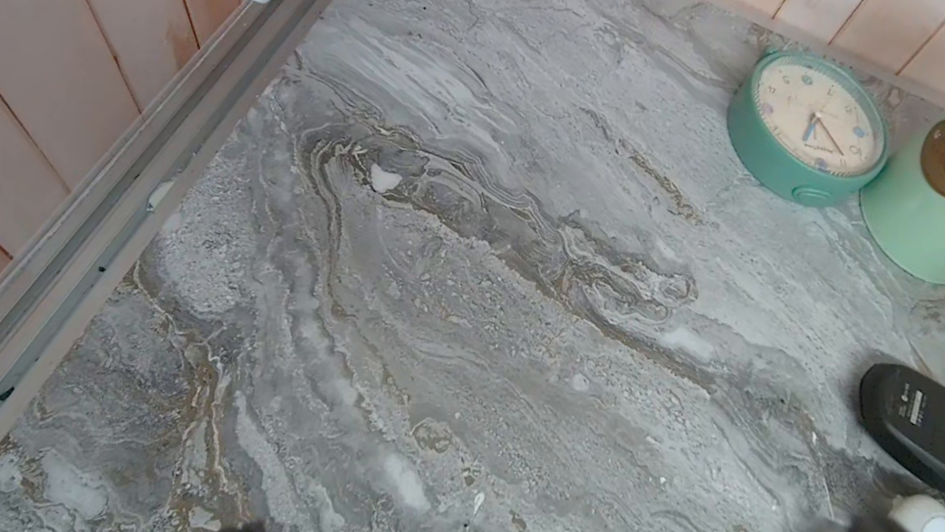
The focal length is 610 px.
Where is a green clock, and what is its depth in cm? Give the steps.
Position in the image: (803, 115)
Opposite edges: (751, 73), (863, 185)
Apparent size = √((863 - 751)² + (185 - 73)²) = 158 px
Actual size ≈ 11.5 cm
Distance = focal length · actual size / apparent size = 610 · 11.5 / 158 = 44.4 cm
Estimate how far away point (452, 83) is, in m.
0.455
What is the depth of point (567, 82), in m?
0.480
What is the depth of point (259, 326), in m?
0.343
